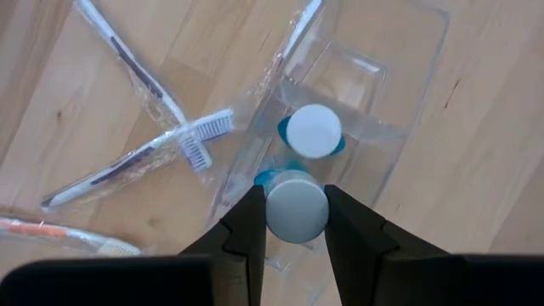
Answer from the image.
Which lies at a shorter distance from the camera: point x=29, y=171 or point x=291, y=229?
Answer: Point x=291, y=229
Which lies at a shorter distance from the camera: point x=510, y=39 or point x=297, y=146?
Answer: Point x=297, y=146
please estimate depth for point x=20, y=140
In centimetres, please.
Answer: 23.0 cm
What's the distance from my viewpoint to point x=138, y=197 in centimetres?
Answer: 21.8 cm
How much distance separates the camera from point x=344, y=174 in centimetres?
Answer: 20.2 cm
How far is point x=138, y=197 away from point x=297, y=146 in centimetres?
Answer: 16.1 cm
